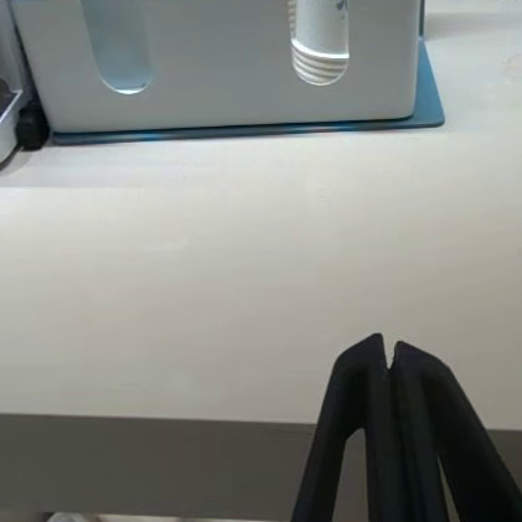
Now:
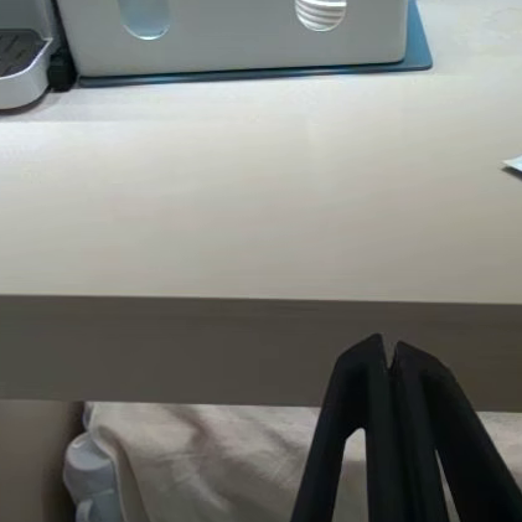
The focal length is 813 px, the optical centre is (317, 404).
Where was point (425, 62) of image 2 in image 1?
[437, 118]
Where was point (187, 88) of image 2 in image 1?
[172, 147]
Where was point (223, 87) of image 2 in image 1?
[212, 145]
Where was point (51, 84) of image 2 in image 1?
[20, 143]
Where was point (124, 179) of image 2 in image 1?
[98, 260]
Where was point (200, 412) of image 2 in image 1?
hidden
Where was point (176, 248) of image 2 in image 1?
[155, 350]
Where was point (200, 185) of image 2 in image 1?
[184, 268]
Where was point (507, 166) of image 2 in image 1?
out of view
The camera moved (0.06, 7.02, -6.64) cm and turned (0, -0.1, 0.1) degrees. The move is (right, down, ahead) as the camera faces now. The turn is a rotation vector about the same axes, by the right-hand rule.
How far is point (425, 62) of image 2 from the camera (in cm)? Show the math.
Same point in image 1: (437, 118)
Lens distortion: small
With the camera's turn undone = (437, 118) rotated by (0, 0.1, -0.1) degrees = (438, 118)
Disparity in y = 118 - 62 = 56 px
Pixels from centre = 118 - 404 = -286 px
Depth = (focal length * move down - pixels from centre * move ahead) / disparity = (813 * 7.02 - (-286) * (-6.64)) / 56 = (5707.26 - 1899.04) / 56 = 3808.22 / 56 = 68.0 cm
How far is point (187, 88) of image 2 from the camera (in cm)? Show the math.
Same point in image 1: (172, 147)
Lens distortion: small
With the camera's turn undone = (172, 147) rotated by (0, 0.1, -0.1) degrees = (173, 147)
Disparity in y = 147 - 88 = 59 px
Pixels from centre = 147 - 404 = -257 px
Depth = (focal length * move down - pixels from centre * move ahead) / disparity = (813 * 7.02 - (-257) * (-6.64)) / 59 = (5707.26 - 1706.48) / 59 = 4000.78 / 59 = 67.8 cm
